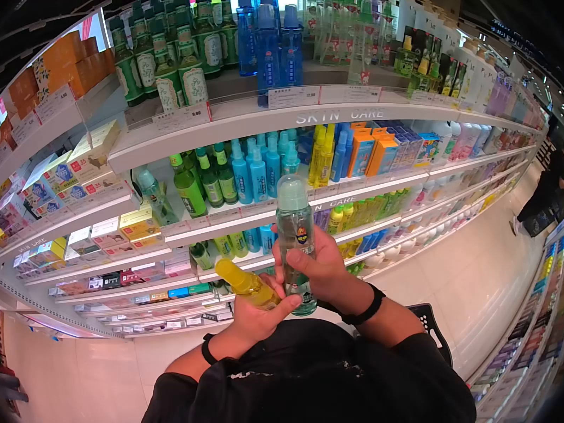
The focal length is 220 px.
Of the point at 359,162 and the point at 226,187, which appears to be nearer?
the point at 226,187

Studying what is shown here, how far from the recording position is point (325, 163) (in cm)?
51.2

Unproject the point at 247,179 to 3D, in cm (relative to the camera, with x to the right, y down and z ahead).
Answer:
(-8.0, -7.4, 50.5)

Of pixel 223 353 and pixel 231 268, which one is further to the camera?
pixel 223 353

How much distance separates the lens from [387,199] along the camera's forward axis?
2.519ft

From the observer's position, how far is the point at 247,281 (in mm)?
209

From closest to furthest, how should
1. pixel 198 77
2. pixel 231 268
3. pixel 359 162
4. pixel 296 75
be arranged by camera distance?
pixel 231 268 → pixel 198 77 → pixel 296 75 → pixel 359 162

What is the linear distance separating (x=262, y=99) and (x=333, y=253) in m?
0.28

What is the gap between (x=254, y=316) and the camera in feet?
0.87

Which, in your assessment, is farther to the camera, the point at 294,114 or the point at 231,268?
the point at 294,114

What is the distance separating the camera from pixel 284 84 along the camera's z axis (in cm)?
32.2

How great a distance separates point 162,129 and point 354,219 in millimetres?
691

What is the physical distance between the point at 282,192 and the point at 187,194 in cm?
30.1

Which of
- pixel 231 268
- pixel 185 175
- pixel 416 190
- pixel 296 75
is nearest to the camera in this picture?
pixel 231 268

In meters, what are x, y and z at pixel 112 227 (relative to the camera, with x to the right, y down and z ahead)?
(-0.427, 0.040, 0.424)

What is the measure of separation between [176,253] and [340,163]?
2.000 feet

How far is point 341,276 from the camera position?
0.25 metres

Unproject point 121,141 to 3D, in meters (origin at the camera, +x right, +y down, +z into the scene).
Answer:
(-0.300, -0.133, 0.311)

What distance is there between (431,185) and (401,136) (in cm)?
43.0

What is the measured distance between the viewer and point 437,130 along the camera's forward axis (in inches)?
22.70

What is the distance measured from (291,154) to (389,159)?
0.31 meters

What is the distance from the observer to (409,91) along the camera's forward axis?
40.8 centimetres

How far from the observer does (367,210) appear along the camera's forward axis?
0.78 m
